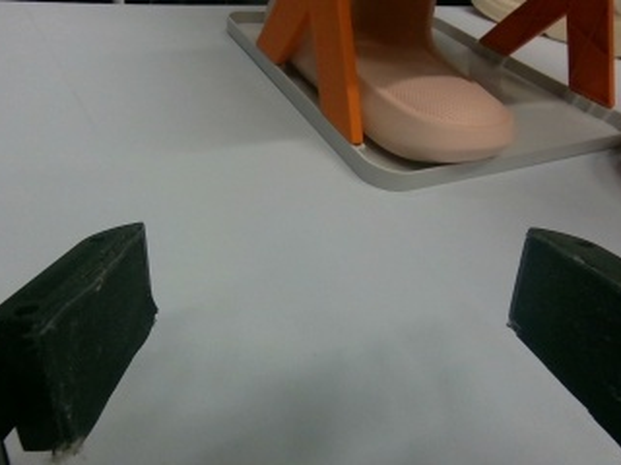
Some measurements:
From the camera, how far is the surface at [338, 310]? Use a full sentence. From the lens, the surface at [338, 310] is about 16.4 cm away.
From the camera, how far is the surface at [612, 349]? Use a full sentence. From the lens, the surface at [612, 349] is about 7.5 cm away.
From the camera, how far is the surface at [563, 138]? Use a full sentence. From the lens, the surface at [563, 138] is about 30.1 cm away.
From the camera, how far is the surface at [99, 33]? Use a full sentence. From the lens, the surface at [99, 33] is about 32.2 cm away.
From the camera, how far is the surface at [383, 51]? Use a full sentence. From the lens, the surface at [383, 51] is about 27.9 cm away.
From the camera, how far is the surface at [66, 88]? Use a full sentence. From the lens, the surface at [66, 88] is about 25.4 cm away.
